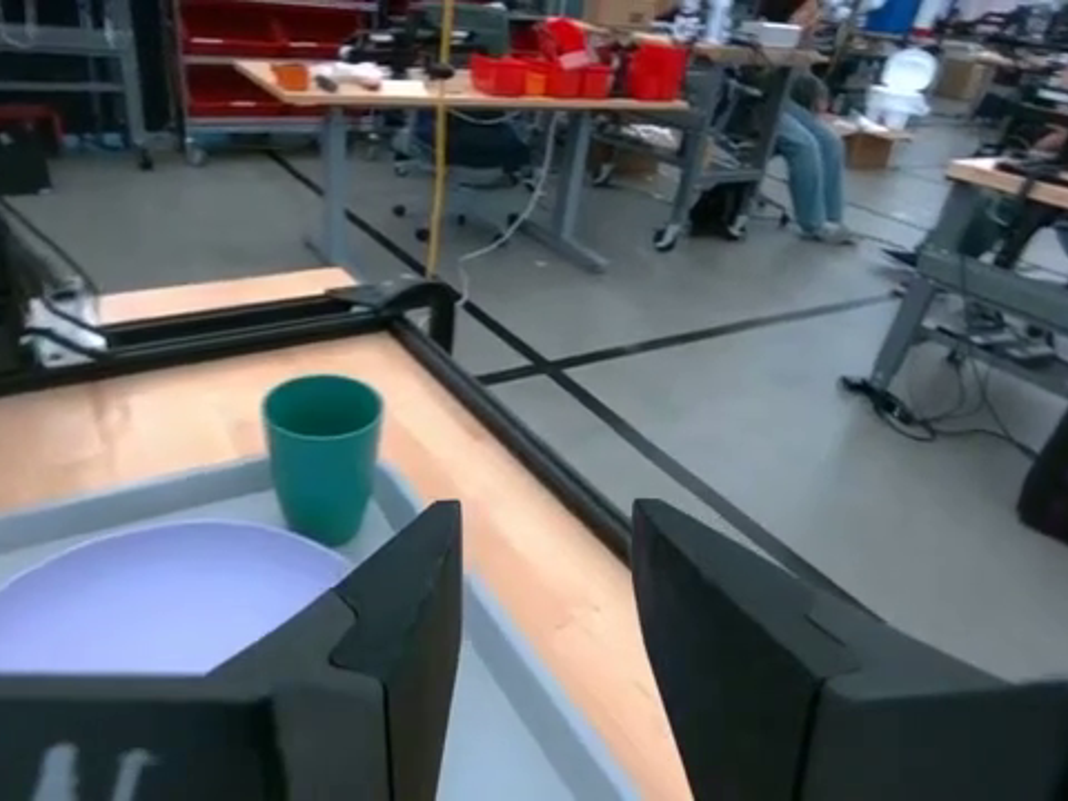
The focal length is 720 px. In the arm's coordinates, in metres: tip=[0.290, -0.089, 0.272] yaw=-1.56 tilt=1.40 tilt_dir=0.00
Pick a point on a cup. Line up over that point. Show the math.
Cup: pixel (321, 455)
Where the gripper would land: below the image
Gap right in the image ≈ -0.093 m
Gap up in the image ≈ 0.292 m
Image right, in the arm's axes = (cos(yaw), sin(yaw)) = (cos(-1.56), sin(-1.56)) = (0.011, -1.000)
Image up, in the arm's axes = (-sin(yaw), cos(yaw)) = (1.000, 0.011)
Move = gap right · image right + gap up · image up = -0.093 · (0.011, -1.000) + 0.292 · (1.000, 0.011) = (0.291, 0.096) m
Target = tip + move = (0.290, -0.089) + (0.291, 0.096) = (0.581, 0.007) m
Length of the move = √(0.291² + 0.096²) = 0.306 m
Already lined up (within 0.02 m)? 0.306 ≥ 0.02, so no
